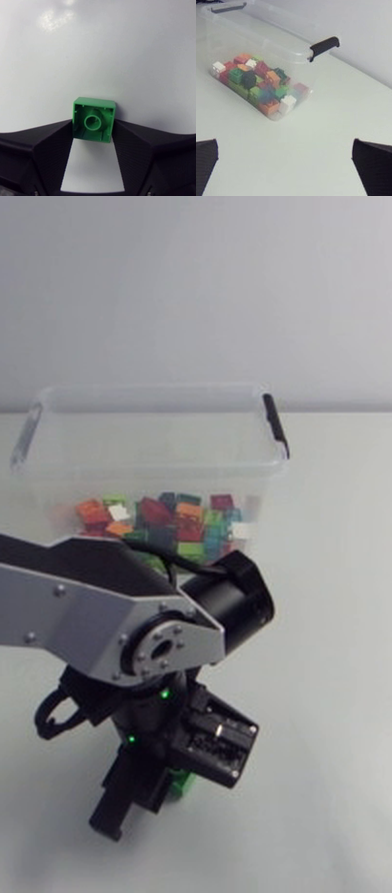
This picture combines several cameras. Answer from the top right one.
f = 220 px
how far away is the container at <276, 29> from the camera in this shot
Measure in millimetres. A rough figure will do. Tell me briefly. Close to 541 millimetres.
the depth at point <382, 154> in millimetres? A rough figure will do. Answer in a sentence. Point <382, 154> sits about 78 millimetres away.
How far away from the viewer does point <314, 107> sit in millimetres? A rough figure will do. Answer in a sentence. That's 533 millimetres.
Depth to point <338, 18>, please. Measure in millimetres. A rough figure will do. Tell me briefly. Depth: 738 millimetres.
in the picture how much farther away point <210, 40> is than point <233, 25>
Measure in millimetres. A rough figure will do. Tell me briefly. About 86 millimetres.
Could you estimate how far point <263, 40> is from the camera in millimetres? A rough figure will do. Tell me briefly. Maybe 352 millimetres.
